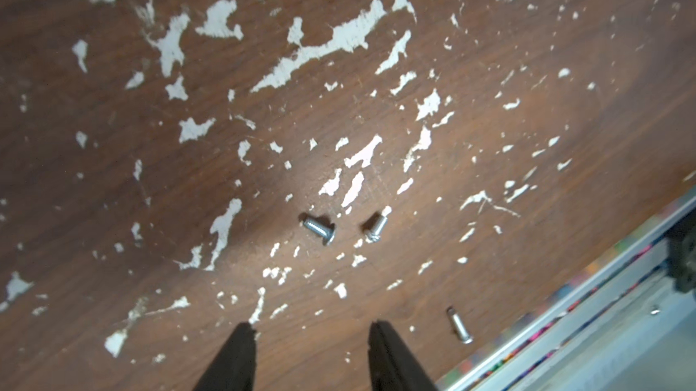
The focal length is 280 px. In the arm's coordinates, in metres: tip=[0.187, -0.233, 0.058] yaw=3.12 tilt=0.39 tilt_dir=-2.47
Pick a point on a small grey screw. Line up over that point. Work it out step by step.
Small grey screw: at (325, 232)
Spot straight below the gripper: (279, 264)
Offset right in the picture ≈ 0.022 m
Offset up in the picture ≈ 0.015 m
Picture right, in the arm's axes = (cos(yaw), sin(yaw)) = (cos(3.12), sin(3.12)) = (-1.000, 0.022)
Picture up, in the arm's axes = (-sin(yaw), cos(yaw)) = (-0.022, -1.000)
Move = offset right × picture right + offset up × picture up = 0.022 × (-1.000, 0.022) + 0.015 × (-0.022, -1.000) = (-0.022, -0.015) m
Goal = tip + move = (0.187, -0.233) + (-0.022, -0.015) = (0.165, -0.248) m
Distance to move = √((-0.022)² + (-0.015)²) = 0.027 m
Lined up before moving (within 0.02 m)? 0.027 ≥ 0.02, so no
